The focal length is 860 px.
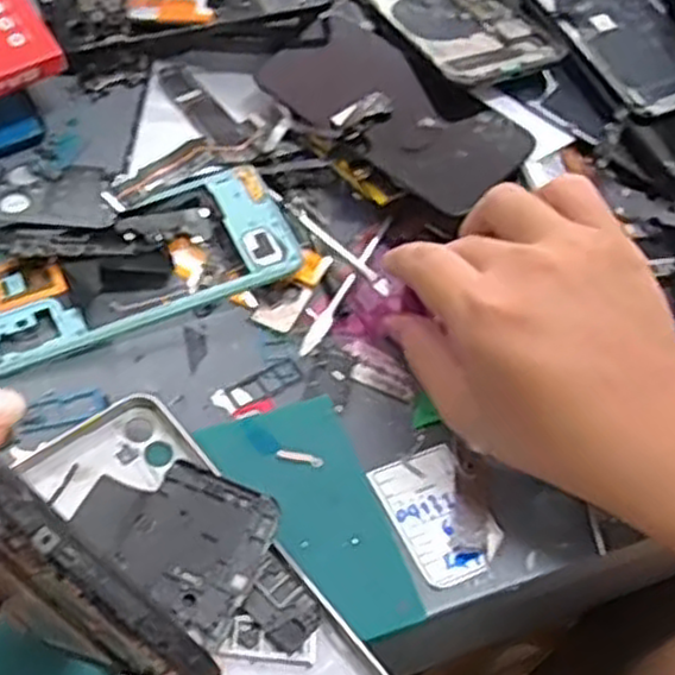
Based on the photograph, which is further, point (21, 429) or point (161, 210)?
point (161, 210)

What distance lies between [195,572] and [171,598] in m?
0.013

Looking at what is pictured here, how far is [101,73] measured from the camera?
1.615ft

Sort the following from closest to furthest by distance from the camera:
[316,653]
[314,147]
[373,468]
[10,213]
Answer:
[316,653]
[373,468]
[10,213]
[314,147]

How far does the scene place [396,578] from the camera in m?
0.333

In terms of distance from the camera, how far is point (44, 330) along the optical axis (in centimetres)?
40.0

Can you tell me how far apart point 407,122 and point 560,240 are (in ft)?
0.501

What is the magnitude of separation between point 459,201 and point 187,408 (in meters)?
0.168

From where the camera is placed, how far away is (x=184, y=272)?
432mm

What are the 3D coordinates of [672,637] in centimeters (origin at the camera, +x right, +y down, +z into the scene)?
(25.0, 22.8, 65.9)

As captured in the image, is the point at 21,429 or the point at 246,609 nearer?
the point at 246,609

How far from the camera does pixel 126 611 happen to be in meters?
0.165

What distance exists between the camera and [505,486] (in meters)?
0.378

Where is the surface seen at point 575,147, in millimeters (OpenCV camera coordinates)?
(123, -97, 474)

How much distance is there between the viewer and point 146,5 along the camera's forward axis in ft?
1.656

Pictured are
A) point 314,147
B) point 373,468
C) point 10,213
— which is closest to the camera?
point 373,468

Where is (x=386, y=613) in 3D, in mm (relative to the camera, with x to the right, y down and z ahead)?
(19, 107, 326)

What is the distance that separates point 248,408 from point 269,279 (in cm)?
6.9

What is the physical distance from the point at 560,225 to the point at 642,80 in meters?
0.175

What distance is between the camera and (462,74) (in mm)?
473

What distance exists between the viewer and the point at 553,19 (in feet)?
1.660

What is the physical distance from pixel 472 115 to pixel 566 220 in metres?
0.139

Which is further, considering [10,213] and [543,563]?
[10,213]
